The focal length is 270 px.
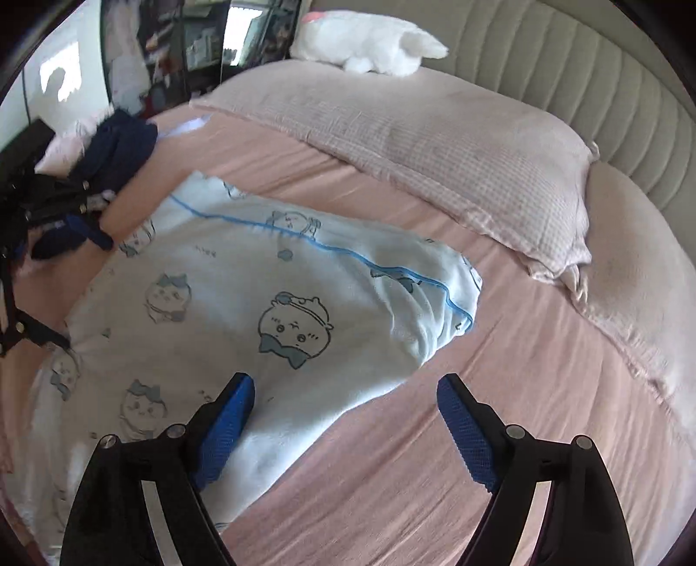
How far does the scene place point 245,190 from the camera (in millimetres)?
214

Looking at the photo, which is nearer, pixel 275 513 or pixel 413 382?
pixel 275 513

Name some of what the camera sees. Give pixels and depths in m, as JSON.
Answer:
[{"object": "pale blue garment", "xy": [244, 314], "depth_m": 0.138}, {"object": "pink bed", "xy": [417, 461], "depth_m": 0.118}]

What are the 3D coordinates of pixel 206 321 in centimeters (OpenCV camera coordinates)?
(-7.7, 1.1, 13.4)

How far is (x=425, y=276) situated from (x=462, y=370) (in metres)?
0.06

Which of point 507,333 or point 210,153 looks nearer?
point 507,333

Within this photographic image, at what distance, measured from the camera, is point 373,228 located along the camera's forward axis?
0.541 feet

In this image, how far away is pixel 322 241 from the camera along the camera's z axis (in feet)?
0.52

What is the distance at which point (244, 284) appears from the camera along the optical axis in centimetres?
14.7

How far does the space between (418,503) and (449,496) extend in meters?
0.02

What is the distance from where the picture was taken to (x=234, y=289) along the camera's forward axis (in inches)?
5.70

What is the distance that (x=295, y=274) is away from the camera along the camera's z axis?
0.489 feet

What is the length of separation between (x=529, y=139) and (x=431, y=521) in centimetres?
33.9

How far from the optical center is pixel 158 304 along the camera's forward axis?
136mm

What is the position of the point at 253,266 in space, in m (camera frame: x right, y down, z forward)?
(-0.055, -0.021, 0.153)

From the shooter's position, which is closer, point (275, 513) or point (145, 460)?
point (145, 460)

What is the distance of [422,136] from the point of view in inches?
8.46

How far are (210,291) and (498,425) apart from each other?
154 millimetres
